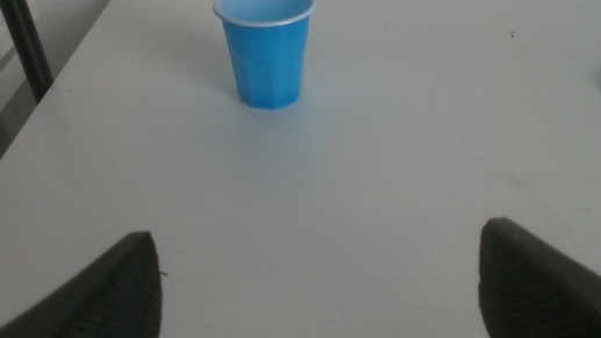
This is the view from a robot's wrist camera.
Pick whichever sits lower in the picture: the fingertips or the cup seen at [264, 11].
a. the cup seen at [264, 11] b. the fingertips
b. the fingertips
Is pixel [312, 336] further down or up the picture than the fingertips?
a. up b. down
b. down
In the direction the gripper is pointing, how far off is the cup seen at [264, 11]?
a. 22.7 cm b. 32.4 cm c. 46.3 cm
b. 32.4 cm
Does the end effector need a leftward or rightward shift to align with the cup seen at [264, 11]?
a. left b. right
a. left
